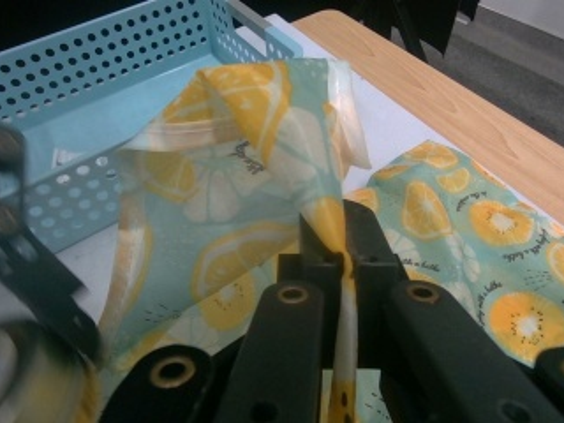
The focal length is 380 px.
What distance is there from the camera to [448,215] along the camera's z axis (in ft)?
0.951

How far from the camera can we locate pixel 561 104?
4.136 feet

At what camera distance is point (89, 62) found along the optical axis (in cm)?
43.1

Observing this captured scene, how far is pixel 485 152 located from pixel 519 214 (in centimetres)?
10.4

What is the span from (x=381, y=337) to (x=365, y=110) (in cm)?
36.0

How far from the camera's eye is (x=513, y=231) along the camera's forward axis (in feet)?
0.921

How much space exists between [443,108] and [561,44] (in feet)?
4.517

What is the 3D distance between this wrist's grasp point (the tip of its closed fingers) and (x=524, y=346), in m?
0.212

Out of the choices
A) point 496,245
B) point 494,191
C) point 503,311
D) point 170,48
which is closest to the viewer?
point 503,311

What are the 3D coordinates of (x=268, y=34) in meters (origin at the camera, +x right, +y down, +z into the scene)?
(-0.012, -0.167, 0.360)

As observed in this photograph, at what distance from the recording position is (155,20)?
17.30 inches

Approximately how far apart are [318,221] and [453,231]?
0.224m

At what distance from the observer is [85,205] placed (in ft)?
1.031

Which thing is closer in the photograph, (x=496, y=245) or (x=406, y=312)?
(x=406, y=312)

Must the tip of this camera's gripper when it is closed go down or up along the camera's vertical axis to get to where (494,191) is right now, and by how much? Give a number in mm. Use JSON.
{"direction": "up", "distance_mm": 23}

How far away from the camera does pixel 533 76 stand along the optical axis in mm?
1362

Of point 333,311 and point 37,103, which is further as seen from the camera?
point 37,103

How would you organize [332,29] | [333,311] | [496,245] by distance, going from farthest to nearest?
1. [332,29]
2. [496,245]
3. [333,311]

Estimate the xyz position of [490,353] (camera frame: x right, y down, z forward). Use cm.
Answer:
(3.0, 2.1, 5.4)

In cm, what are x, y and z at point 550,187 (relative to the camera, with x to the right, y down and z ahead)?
(24.8, -2.2, 33.9)

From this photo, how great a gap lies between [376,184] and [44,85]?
369 mm

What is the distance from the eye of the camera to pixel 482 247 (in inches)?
10.93

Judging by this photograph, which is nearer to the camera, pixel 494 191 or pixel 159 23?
pixel 494 191

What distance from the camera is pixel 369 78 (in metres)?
0.464

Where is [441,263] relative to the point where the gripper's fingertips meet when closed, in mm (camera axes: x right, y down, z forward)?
(99, 30, 153)

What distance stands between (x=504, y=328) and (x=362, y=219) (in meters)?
0.209

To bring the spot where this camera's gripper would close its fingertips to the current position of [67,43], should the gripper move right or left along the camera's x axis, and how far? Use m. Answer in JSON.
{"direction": "left", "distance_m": 0.238}
